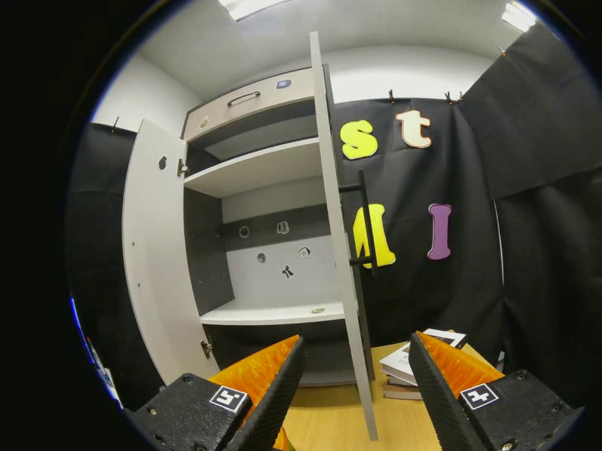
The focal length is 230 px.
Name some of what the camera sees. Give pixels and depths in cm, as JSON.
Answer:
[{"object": "stacked books", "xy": [402, 369], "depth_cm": 39.7}]

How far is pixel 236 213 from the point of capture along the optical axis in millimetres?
836

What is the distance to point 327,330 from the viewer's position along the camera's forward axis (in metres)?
0.708

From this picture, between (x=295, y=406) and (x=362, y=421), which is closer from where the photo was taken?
(x=362, y=421)

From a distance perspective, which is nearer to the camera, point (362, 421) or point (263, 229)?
point (362, 421)

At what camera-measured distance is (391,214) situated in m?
0.892

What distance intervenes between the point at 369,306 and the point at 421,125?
1005 millimetres

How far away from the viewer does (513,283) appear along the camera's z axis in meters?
0.669

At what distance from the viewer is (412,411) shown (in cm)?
29.3

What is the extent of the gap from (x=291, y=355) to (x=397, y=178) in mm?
935

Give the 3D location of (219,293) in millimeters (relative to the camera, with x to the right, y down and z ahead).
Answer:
(-296, 251, 726)

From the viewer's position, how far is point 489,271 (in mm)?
770

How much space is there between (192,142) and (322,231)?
0.564m

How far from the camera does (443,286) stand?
2.712ft

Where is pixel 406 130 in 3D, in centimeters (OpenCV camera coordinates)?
(45.5, -53.4, 90.2)

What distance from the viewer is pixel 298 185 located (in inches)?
30.87

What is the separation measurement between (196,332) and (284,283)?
0.371 meters

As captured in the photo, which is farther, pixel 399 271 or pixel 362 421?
pixel 399 271
